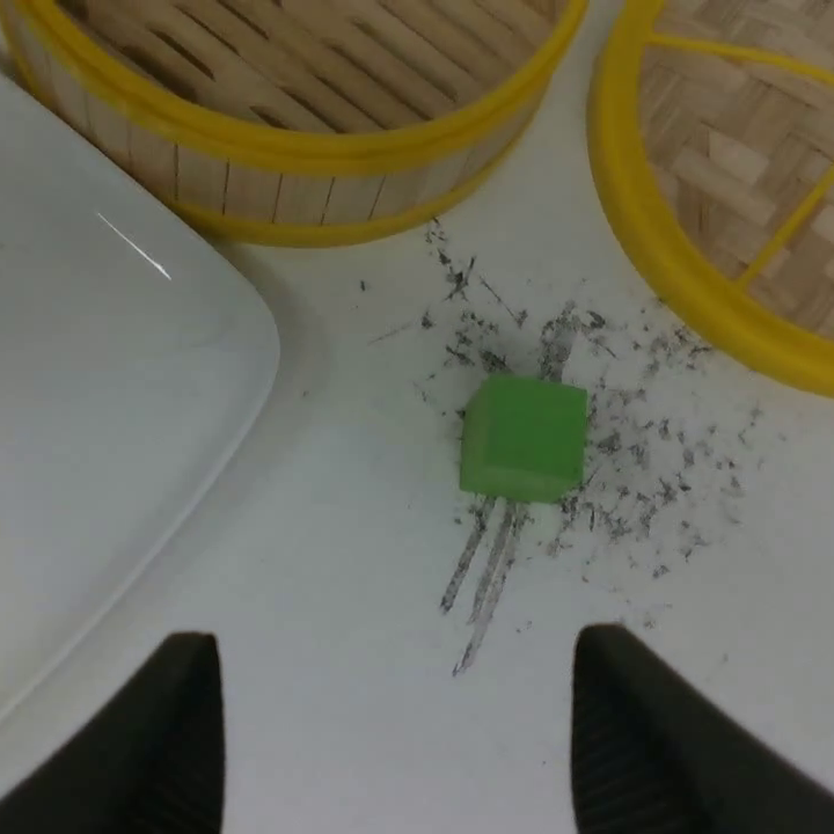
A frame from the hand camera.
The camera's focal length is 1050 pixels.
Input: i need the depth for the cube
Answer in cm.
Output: 35.9
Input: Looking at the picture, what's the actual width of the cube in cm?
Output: 4.3
